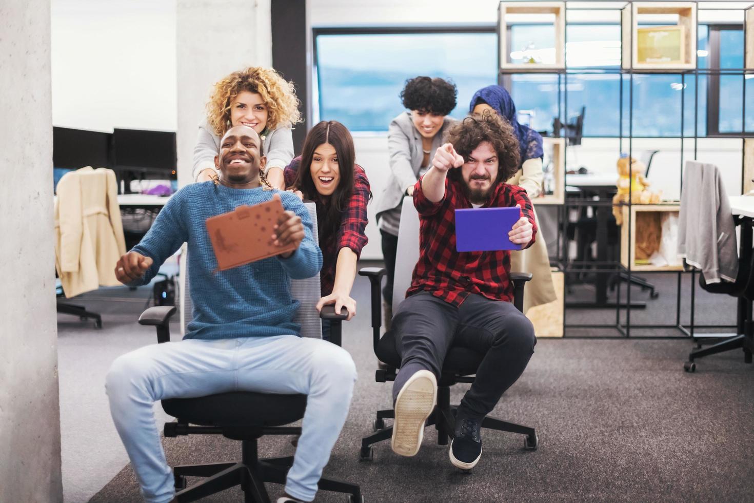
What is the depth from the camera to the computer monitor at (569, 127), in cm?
584.2
